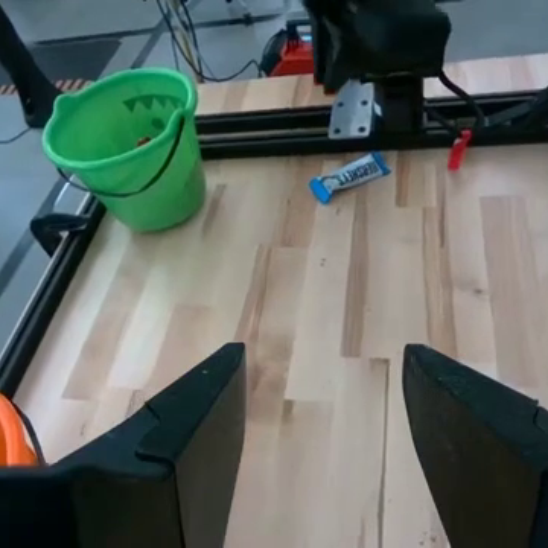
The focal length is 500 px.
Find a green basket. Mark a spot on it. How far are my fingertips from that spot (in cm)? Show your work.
Where the fingertips would meet: pixel (327, 364), depth ≈ 11.0 cm
Green basket: pixel (133, 107), depth ≈ 58.2 cm
Forward = object depth - fingertip depth = 58.2 - 11.0 = 47.2 cm
Right of the fingertips ≈ -18.6 cm
Down from the fingertips ≈ -22.2 cm
Distance = sqrt(forward^2 + right^2 + down^2) = sqrt(47.2^2 + (-18.6)^2 + (-22.2)^2) = 55.4 cm
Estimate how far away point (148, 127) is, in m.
0.599
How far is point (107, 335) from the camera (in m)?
0.506
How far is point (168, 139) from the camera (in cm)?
47.3
